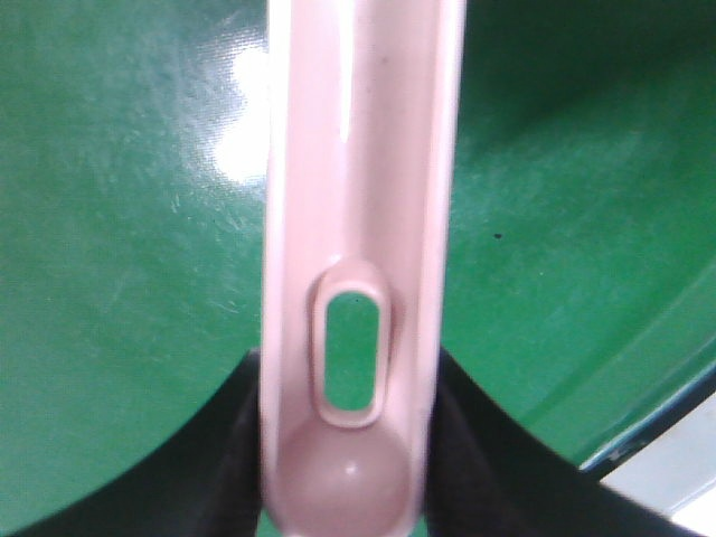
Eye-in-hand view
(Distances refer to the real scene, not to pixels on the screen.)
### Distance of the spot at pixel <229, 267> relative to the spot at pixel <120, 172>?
0.055 m

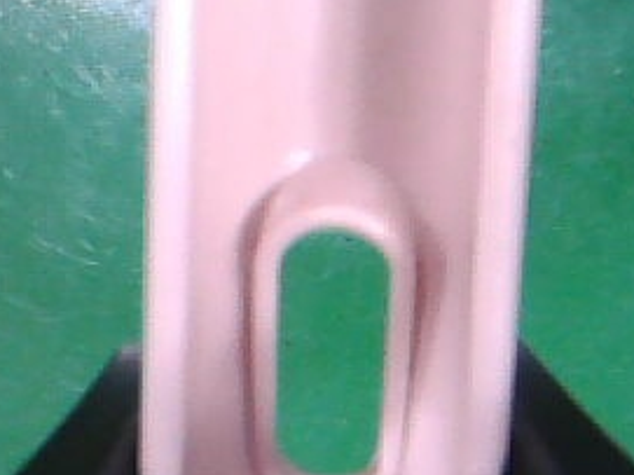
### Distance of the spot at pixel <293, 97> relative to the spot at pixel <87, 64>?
0.111 m

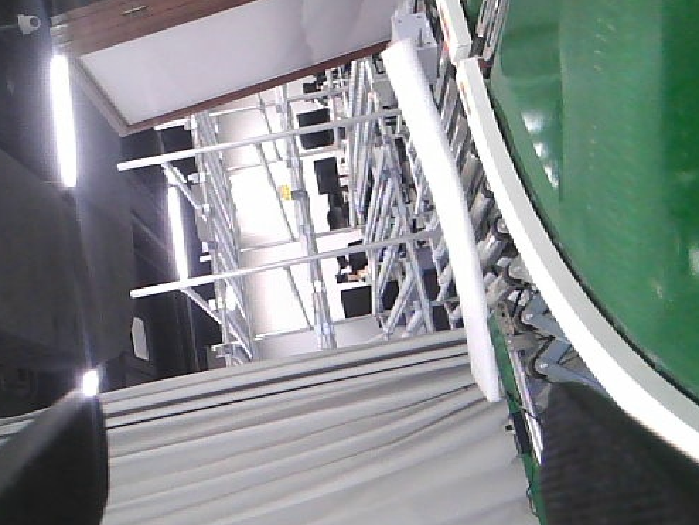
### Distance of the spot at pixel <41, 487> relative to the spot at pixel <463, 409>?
2.331 m

